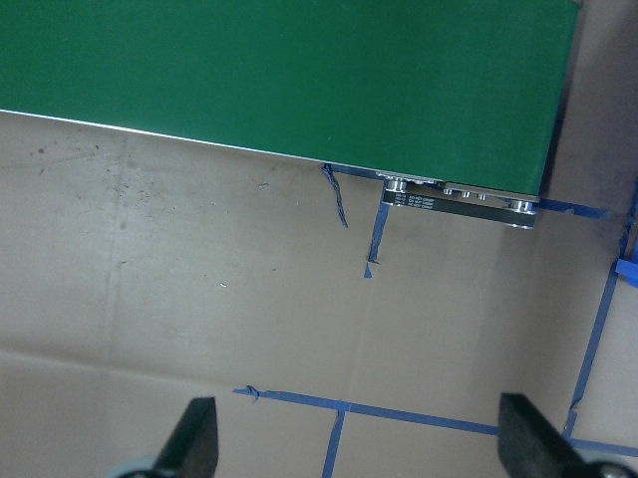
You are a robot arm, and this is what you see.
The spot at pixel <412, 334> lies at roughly 468 mm from the camera.
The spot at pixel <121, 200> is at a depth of 447 mm.
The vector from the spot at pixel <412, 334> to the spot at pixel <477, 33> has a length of 279 mm.
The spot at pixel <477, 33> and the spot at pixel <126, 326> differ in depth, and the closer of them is the spot at pixel <477, 33>.
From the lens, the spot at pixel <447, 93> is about 366 mm away.
